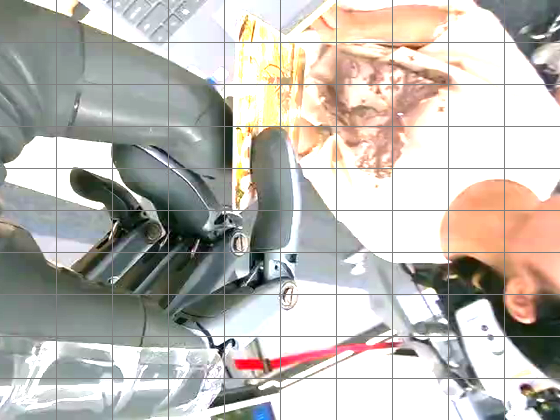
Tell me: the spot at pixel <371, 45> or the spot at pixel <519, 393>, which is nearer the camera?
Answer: The spot at pixel <371, 45>.
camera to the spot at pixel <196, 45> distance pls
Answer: Approximately 449 millimeters.
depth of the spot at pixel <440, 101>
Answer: Approximately 667 millimeters.
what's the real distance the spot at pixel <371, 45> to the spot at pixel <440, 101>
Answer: Approximately 181 millimeters.
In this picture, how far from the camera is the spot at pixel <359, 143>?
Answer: Approximately 722 millimeters.
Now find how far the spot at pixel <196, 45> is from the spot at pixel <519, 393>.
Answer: Approximately 1759 millimeters.
